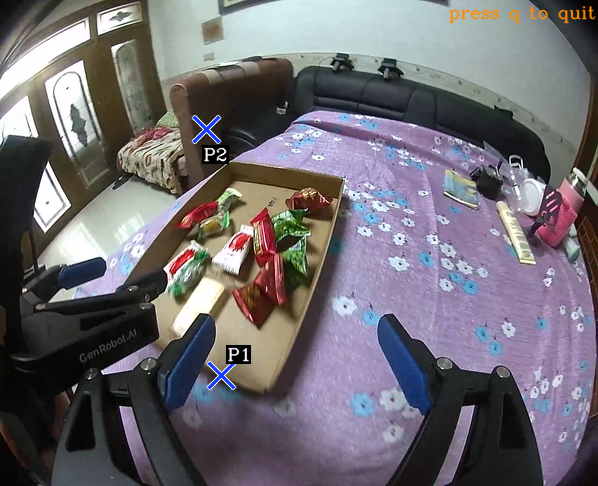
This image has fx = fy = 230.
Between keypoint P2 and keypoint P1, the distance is 134.0 cm.
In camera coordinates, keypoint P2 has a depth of 112.9 cm.
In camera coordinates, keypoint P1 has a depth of 17.8 cm.
